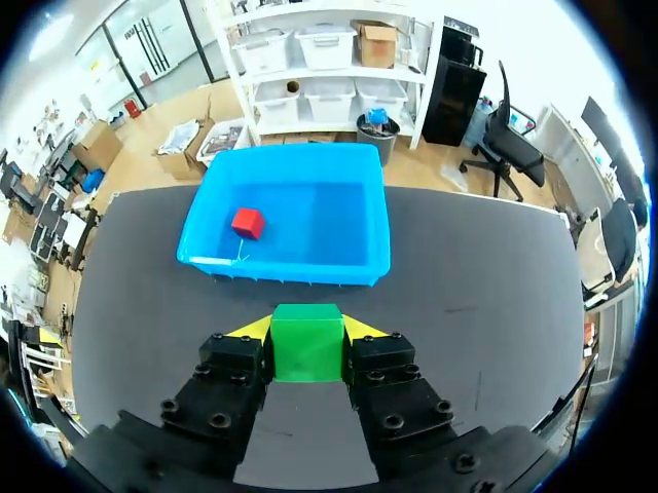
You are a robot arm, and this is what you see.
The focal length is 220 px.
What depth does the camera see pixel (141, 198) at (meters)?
0.354 meters.
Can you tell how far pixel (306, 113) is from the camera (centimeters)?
123.6 centimeters.
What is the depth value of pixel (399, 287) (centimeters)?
24.0 centimeters.
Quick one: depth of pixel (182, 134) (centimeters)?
122.0 centimeters.
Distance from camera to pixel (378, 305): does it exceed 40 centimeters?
No.
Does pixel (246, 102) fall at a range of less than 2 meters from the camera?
Yes.
